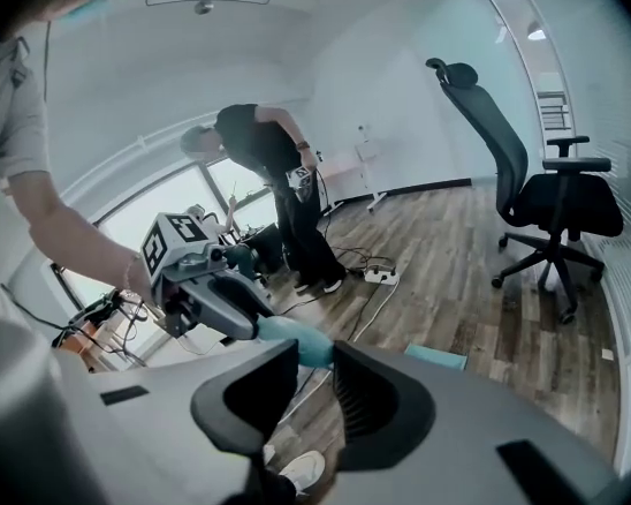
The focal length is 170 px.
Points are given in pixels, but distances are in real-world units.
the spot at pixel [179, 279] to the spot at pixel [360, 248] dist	1.61 m
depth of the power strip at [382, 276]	1.12 m
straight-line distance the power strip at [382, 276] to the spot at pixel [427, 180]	1.91 m
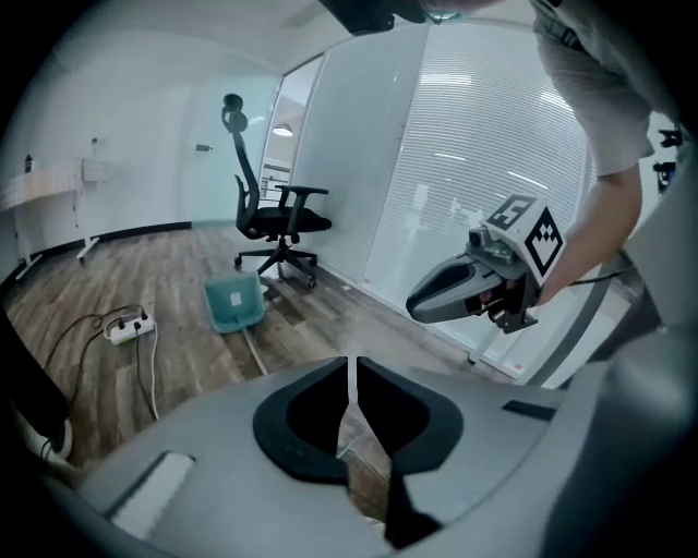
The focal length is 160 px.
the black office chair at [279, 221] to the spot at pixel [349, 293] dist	0.67 m
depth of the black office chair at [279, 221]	0.90 m
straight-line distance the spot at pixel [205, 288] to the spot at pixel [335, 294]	0.77 m
